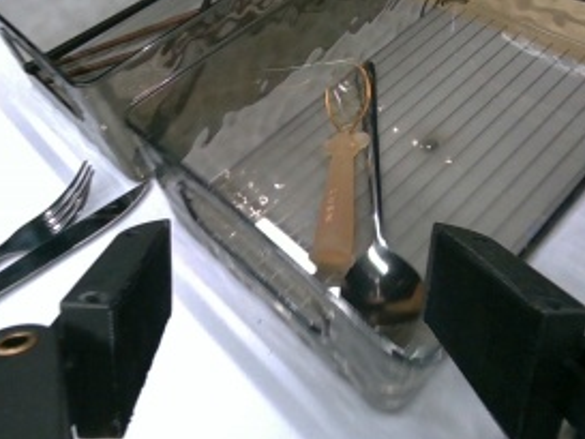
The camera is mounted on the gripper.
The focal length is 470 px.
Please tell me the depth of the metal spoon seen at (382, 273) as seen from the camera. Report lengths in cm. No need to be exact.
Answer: It's roughly 21 centimetres from the lens.
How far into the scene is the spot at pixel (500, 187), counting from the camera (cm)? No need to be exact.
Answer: Estimated at 25 centimetres.
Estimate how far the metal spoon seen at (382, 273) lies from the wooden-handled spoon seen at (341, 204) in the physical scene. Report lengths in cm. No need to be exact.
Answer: I'd say 5 centimetres.
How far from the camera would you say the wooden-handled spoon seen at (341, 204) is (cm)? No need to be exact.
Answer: Depth: 25 centimetres.
